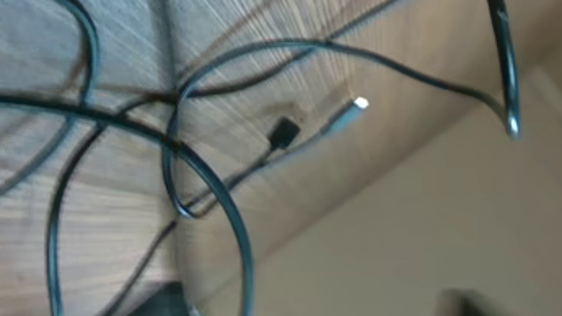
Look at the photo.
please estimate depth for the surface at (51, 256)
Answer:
30.0 centimetres
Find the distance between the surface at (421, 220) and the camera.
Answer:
91.1 centimetres
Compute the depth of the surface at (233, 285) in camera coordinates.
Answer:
98.9 centimetres
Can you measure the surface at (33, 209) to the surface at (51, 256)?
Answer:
7.4 centimetres
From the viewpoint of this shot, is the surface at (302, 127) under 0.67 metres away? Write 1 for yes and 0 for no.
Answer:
1
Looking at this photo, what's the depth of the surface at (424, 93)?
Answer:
52.8 centimetres
